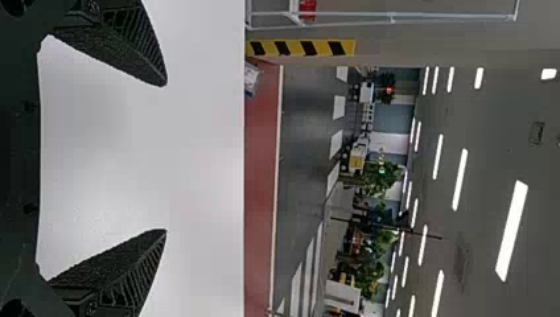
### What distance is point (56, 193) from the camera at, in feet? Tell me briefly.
0.6 feet, roughly.

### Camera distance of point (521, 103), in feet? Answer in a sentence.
That's 12.1 feet.

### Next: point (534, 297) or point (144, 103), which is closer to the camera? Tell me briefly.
Looks like point (144, 103).

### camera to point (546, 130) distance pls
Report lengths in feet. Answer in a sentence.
It's about 10.0 feet away.

